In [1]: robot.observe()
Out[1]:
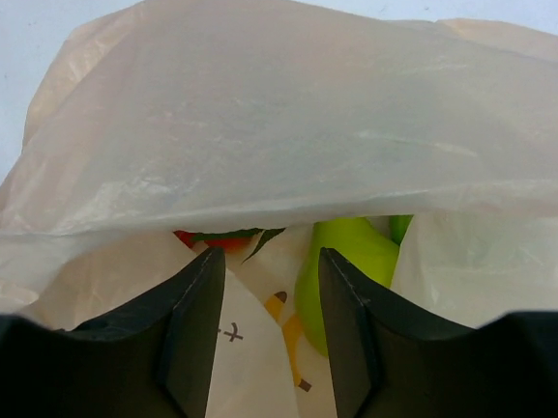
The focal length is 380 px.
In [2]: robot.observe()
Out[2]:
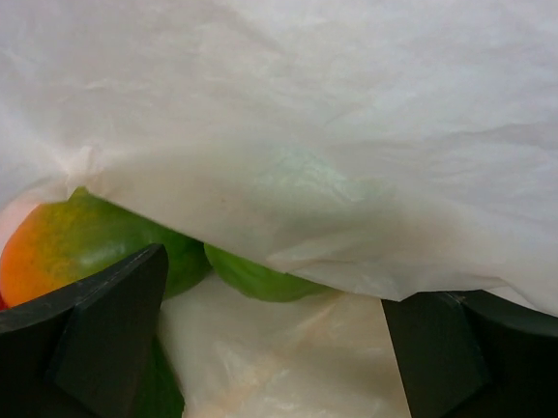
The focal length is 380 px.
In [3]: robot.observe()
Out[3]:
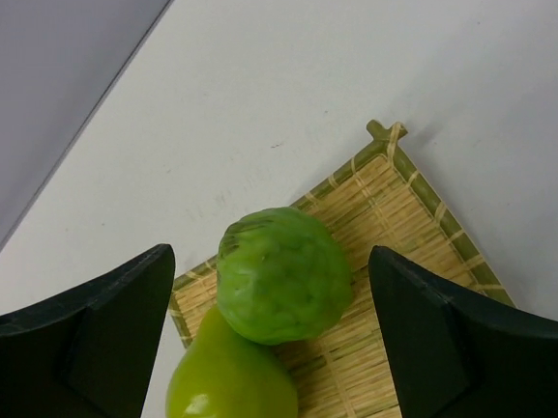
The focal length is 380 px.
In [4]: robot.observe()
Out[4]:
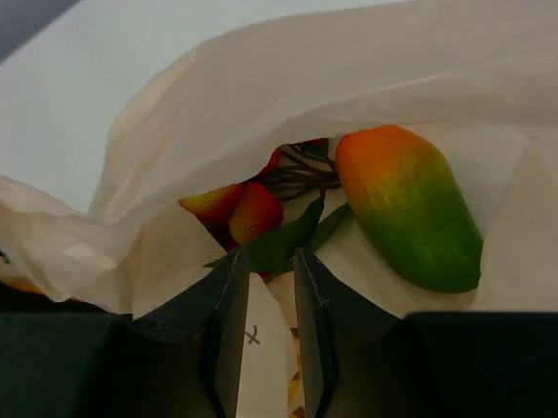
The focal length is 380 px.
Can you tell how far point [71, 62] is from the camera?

0.376 metres

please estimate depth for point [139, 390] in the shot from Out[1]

0.061 metres

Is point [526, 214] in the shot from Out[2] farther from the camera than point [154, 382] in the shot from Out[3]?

no

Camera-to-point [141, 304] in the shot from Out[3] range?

0.114 metres

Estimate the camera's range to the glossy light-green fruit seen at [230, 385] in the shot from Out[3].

0.189 metres

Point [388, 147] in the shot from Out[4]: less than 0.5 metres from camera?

yes

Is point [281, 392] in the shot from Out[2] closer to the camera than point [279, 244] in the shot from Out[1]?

yes

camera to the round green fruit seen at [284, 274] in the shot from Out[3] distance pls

0.184 metres

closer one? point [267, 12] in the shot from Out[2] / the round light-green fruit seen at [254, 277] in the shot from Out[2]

the round light-green fruit seen at [254, 277] in the shot from Out[2]

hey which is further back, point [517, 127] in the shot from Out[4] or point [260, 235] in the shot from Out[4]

point [517, 127] in the shot from Out[4]

